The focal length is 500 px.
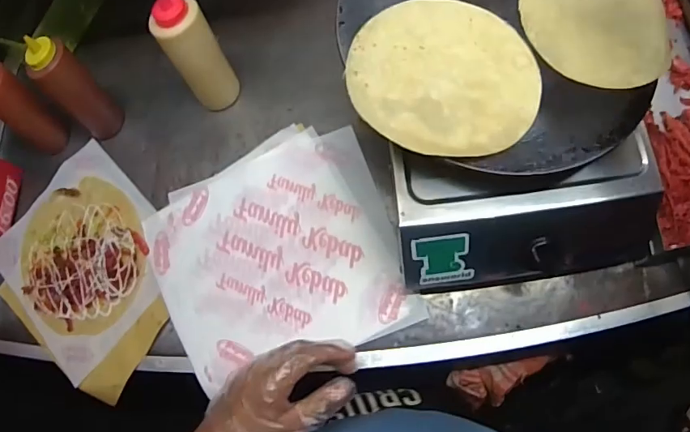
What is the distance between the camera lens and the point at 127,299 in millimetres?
578

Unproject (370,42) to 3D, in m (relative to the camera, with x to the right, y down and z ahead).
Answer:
(0.023, -0.166, 0.458)

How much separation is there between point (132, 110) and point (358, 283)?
0.401 metres

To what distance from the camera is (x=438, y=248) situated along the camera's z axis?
47.6 centimetres

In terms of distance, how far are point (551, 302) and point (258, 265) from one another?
337mm

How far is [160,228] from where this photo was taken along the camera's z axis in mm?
598

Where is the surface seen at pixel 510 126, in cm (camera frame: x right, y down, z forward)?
(14.8, -7.9, 42.6)

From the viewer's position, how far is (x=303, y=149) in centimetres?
60.5

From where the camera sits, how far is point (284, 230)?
583 mm

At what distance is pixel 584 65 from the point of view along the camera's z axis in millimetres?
431

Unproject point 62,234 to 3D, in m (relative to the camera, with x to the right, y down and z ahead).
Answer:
(-0.383, 0.040, 0.602)

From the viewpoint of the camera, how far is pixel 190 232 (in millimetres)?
594

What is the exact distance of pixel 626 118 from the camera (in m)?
0.407

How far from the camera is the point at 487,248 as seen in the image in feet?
1.566

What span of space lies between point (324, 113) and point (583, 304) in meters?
0.389
